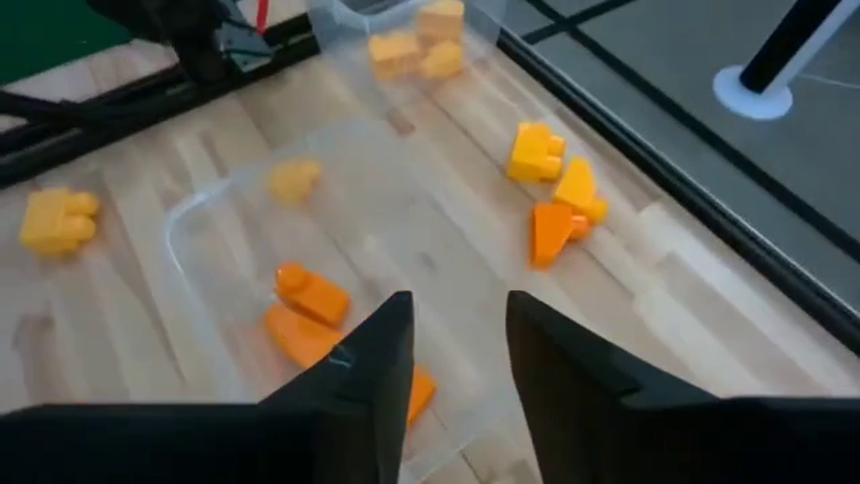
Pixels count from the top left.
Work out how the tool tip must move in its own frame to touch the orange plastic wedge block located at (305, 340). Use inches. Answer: left by 4.7; down by 6.5; forward by 9.2
